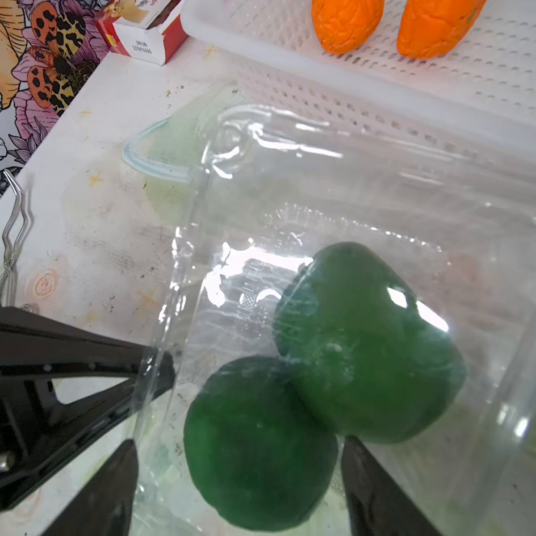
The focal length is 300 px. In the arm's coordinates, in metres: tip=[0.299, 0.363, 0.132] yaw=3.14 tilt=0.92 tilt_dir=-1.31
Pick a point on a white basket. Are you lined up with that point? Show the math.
White basket: at (513, 84)
Where the gripper would land if lowered vertically: (257, 445)
Error right in the picture ≈ 0.190 m
Error up in the picture ≈ 0.241 m
Picture right, in the arm's axes = (cos(yaw), sin(yaw)) = (cos(3.14), sin(3.14)) = (-1.000, 0.002)
Picture up, in the arm's axes = (-sin(yaw), cos(yaw)) = (-0.002, -1.000)
Move = error right * picture right + error up * picture up = 0.190 * (-1.000, 0.002) + 0.241 * (-0.002, -1.000) = (-0.190, -0.241) m
Target = tip + move = (0.299, 0.363) + (-0.190, -0.241) = (0.109, 0.122) m
Distance to move = sqrt((-0.190)^2 + (-0.241)^2) = 0.307 m
Lined up (within 0.02 m)? 0.307 >= 0.02, so no
